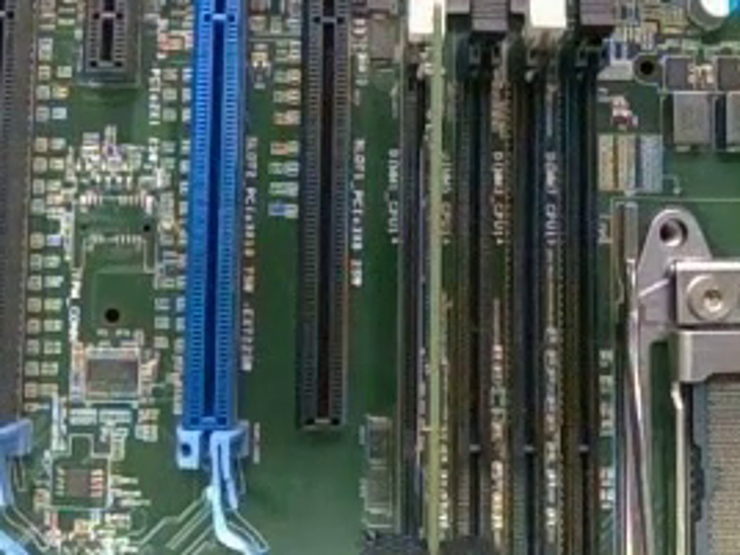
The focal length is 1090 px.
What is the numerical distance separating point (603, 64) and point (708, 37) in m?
0.026

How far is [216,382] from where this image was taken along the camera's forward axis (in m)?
0.201

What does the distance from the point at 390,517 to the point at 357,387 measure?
0.082ft

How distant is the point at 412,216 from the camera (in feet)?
0.690

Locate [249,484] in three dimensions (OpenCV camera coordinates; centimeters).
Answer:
(-2.2, 3.8, 20.9)

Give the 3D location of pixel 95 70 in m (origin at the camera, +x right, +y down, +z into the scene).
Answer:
(-0.051, -0.039, 0.202)

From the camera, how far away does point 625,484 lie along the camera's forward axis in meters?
0.210

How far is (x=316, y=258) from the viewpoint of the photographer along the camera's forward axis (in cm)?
20.8

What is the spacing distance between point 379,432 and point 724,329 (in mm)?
68

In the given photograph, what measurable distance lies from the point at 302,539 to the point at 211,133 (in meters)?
0.078

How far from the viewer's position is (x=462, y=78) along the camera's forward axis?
207mm

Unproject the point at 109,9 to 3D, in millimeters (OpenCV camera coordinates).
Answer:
(-50, -51, 203)

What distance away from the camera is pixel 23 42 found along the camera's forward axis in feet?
0.676

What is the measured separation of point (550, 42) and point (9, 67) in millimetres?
103

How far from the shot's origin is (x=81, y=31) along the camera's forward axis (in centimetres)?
20.9

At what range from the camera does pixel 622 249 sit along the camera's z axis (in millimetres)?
211

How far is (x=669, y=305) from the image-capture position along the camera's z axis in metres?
0.209

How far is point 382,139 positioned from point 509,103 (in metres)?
0.026
